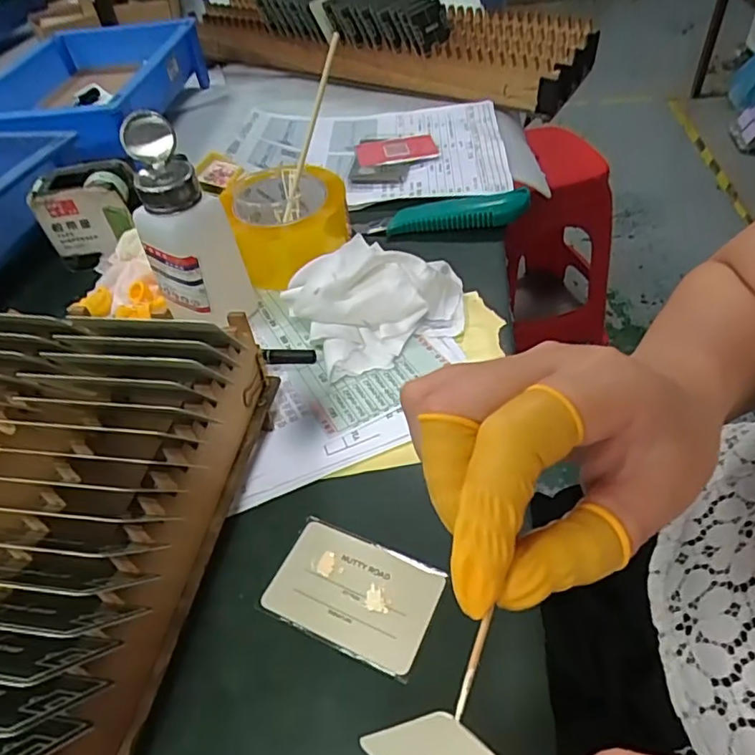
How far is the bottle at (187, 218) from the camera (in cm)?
40.6
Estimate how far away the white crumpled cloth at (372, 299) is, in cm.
41.8
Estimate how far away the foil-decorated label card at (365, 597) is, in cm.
29.8
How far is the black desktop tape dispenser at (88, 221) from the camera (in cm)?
51.4
